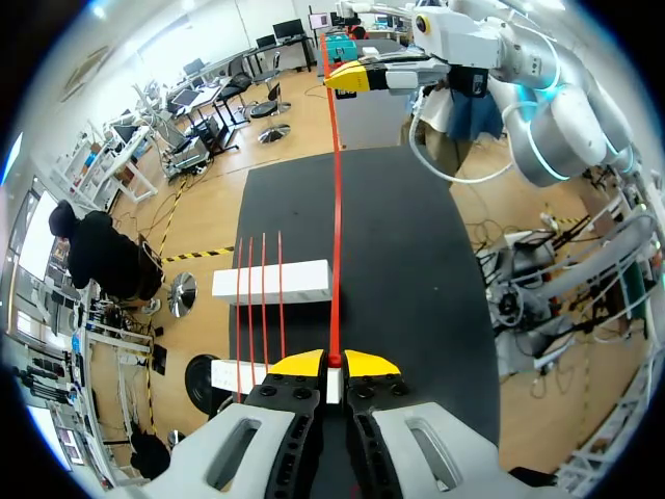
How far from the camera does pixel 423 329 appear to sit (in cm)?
47.3

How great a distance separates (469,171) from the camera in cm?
163.6

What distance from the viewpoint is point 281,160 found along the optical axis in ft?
6.301

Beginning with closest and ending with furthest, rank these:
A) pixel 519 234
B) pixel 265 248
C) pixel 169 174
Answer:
pixel 265 248 < pixel 519 234 < pixel 169 174

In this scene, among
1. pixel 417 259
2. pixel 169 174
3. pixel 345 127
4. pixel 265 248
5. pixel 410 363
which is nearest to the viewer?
pixel 410 363

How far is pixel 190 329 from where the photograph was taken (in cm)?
132.9

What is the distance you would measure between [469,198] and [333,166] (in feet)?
4.473

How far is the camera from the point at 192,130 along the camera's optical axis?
6.443ft

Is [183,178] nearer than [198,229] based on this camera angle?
No

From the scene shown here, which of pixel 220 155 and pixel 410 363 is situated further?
pixel 220 155

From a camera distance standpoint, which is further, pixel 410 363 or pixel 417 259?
pixel 417 259

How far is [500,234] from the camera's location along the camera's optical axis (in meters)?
1.353

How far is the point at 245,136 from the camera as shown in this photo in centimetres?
223.6

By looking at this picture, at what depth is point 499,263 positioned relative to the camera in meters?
1.029

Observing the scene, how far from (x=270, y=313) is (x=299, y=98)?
3.119 m

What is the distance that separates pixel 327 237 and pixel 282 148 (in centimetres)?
184.2

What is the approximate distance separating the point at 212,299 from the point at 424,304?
1.460 m

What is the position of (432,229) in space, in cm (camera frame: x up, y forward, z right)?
(7.9, 57.6, 26.7)

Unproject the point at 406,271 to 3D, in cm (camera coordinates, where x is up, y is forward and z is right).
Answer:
(-3.7, 53.6, 17.4)

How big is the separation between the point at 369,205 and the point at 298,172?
0.946ft

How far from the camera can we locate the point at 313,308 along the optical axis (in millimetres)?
528

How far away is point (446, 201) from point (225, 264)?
150.4cm

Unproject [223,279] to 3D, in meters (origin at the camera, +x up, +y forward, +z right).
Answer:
(-0.051, 0.463, -0.265)
